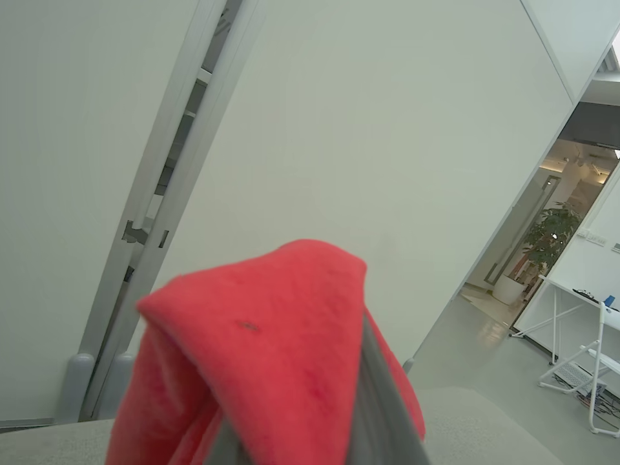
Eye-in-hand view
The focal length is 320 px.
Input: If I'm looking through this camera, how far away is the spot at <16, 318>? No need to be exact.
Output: 48 centimetres
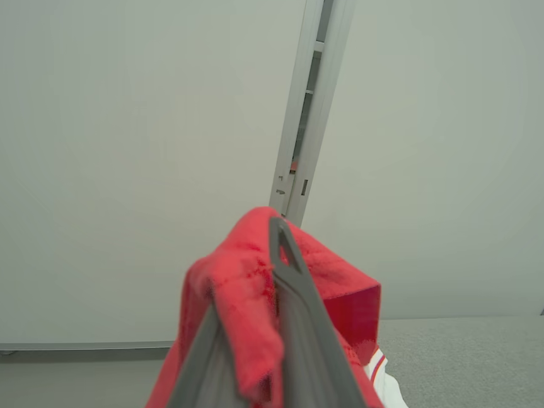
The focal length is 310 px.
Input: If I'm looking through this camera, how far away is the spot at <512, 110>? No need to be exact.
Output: 71 centimetres
